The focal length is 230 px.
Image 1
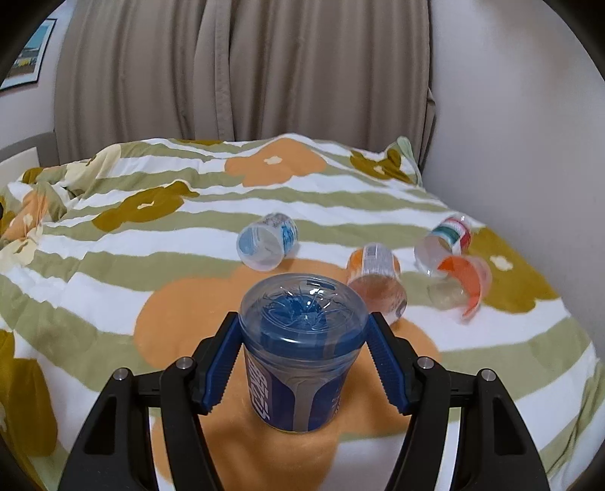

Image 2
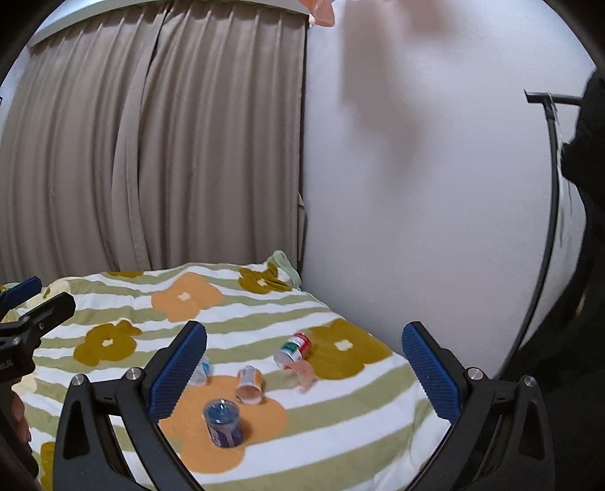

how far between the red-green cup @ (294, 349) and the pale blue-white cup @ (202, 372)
Approx. 22.8 cm
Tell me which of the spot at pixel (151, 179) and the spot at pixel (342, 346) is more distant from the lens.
The spot at pixel (151, 179)
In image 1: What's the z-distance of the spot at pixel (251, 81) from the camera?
Approx. 67.6 cm
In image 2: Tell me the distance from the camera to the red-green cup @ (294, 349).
Approx. 53.2 cm
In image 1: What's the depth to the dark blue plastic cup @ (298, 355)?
Approx. 8.7 cm
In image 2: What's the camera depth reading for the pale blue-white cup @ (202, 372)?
Approx. 45.1 cm
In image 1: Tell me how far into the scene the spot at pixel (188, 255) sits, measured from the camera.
Approx. 28.2 cm
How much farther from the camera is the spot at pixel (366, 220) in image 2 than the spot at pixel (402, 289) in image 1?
57.2 cm
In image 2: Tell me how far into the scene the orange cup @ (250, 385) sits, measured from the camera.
Approx. 40.4 cm
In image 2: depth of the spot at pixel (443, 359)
Approx. 7.6 cm
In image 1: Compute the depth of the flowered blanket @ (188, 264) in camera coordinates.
Approx. 26.7 cm
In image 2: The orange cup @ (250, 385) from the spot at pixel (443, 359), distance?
Approx. 42.6 cm
